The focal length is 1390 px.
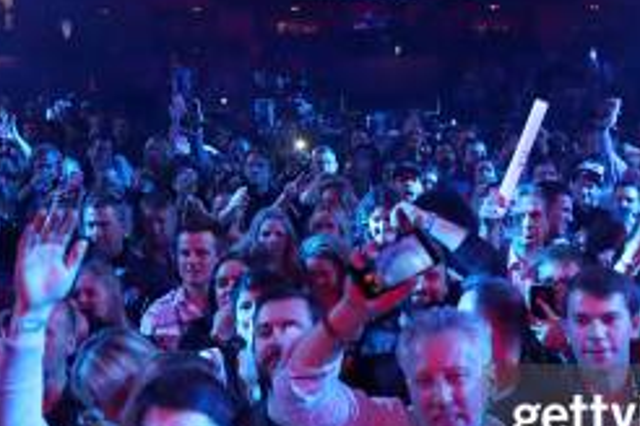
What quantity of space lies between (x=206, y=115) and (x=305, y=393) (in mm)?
14220

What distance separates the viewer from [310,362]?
126 inches

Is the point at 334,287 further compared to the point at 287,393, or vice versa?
the point at 334,287

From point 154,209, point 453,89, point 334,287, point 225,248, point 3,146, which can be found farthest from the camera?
point 453,89

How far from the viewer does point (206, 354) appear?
4.41 meters

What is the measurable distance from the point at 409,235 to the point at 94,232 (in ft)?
9.72

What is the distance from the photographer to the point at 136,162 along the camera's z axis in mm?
13450

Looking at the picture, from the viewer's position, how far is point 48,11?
28.4 meters

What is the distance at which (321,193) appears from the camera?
7.62m

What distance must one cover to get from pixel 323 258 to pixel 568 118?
1379cm

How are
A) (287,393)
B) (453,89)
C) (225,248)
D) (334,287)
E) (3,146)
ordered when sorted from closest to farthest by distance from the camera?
(287,393) → (334,287) → (225,248) → (3,146) → (453,89)

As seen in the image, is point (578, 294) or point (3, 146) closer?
point (578, 294)

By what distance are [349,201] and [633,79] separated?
15.1m

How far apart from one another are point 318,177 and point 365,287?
16.9ft

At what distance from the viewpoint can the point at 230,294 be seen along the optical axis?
17.0 feet

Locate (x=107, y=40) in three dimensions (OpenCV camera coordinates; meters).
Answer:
(-3.92, -3.19, 25.97)

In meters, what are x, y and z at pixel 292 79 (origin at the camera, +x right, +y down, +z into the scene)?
(-0.45, -2.19, 22.93)

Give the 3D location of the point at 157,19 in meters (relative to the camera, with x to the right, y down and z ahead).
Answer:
(-3.19, -3.80, 27.60)

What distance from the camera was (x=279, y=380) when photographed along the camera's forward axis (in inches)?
128

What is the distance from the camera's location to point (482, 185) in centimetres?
926

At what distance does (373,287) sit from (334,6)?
21.8 m

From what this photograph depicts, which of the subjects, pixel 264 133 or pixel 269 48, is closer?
pixel 264 133

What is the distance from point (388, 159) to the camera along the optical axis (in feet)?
37.8
